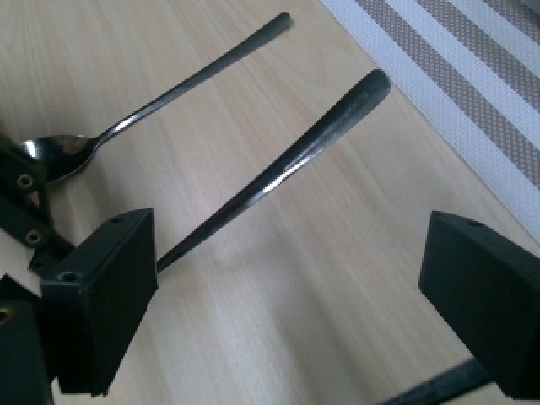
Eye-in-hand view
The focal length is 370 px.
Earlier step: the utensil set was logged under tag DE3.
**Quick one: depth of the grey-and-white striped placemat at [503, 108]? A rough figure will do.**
about 164 mm

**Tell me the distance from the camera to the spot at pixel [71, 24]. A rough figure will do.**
about 257 mm

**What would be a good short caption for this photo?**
Gripper above metal cutlery on a table

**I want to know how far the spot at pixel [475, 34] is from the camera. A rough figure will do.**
about 179 mm

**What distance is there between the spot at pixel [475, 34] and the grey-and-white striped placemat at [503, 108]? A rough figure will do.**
about 43 mm

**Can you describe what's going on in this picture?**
A black gripper with its two jaws apart is over a pale wood-grain surface. Shiny metal utensils lie on the surface, including a spoon at the left, and a striped grey and white mat covers the upper right corner.

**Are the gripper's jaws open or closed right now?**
Open

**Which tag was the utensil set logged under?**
DE3

